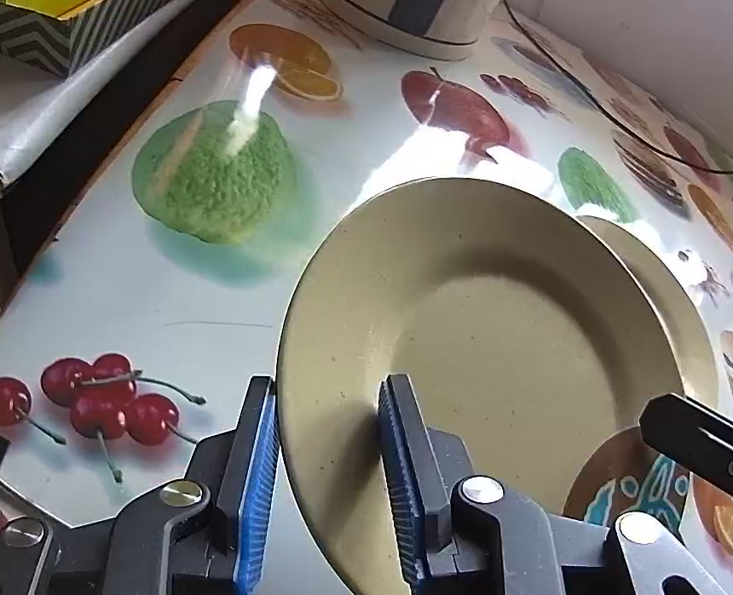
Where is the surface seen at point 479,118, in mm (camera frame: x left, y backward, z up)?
(-80, -341, 122)

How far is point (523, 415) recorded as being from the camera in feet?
0.489

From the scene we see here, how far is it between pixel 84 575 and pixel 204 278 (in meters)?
0.145

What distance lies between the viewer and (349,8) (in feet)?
1.124

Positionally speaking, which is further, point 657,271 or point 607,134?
point 607,134

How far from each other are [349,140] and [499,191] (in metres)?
0.126

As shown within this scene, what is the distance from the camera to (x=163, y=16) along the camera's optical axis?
291mm

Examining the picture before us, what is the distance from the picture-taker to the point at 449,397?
14.3 centimetres

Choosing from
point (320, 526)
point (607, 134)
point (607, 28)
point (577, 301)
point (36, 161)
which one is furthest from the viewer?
point (607, 28)

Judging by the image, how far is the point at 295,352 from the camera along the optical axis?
4.72 inches

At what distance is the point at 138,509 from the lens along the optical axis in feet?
0.237

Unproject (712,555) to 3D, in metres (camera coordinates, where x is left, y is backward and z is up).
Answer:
(-0.198, -0.222, -0.149)

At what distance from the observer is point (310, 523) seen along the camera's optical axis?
0.104m

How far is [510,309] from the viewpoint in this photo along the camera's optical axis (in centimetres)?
16.4

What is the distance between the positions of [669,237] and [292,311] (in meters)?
0.368

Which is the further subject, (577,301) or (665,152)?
(665,152)

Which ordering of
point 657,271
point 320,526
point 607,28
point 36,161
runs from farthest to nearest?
point 607,28
point 657,271
point 36,161
point 320,526

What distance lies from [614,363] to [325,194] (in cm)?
15.0

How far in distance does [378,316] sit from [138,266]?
4.07 inches

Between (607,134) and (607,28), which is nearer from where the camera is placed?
(607,134)

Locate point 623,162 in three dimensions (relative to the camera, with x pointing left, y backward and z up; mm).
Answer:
(-228, -410, 114)

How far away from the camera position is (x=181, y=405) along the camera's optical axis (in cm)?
16.8

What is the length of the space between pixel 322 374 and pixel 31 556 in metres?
0.077
